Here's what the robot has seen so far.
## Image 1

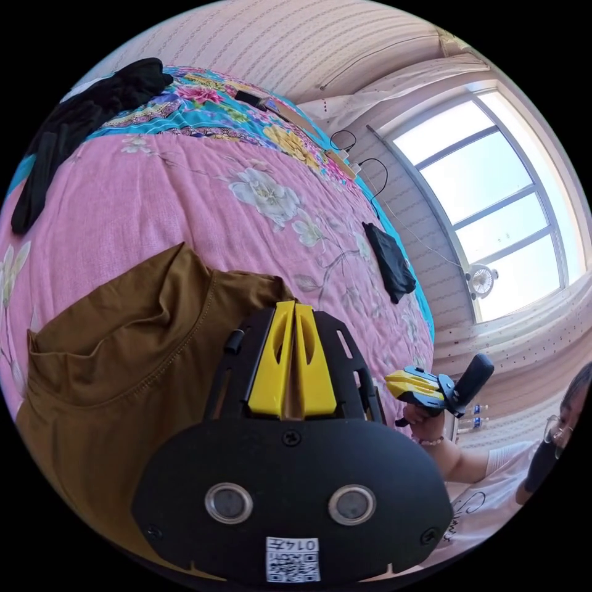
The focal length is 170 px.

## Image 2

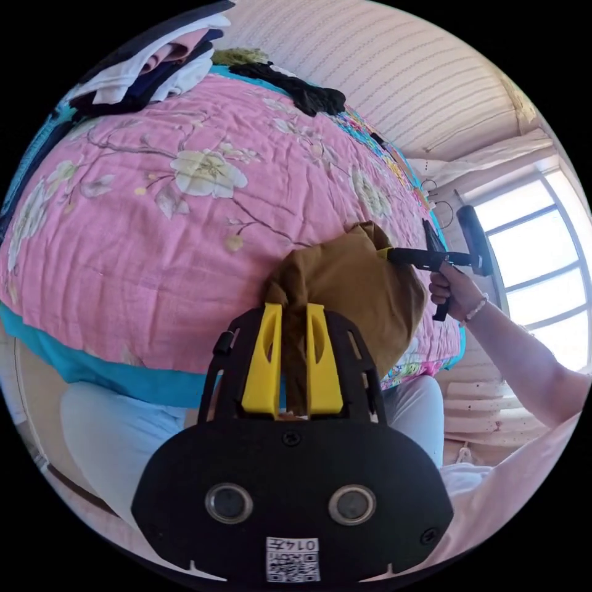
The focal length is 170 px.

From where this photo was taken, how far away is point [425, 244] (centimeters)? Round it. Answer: About 61 centimetres.
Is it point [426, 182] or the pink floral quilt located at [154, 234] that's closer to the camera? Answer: The pink floral quilt located at [154, 234].
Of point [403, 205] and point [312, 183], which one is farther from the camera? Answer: Point [403, 205].
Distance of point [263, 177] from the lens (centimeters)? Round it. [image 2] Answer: About 21 centimetres.
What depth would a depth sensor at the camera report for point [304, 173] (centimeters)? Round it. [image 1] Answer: About 37 centimetres.
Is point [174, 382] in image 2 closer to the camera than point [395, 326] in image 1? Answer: Yes.
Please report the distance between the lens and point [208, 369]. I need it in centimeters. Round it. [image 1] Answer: About 13 centimetres.
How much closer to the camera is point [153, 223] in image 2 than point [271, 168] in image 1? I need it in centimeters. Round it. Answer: 16 centimetres.
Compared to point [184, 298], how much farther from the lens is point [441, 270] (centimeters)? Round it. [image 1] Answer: About 107 centimetres.
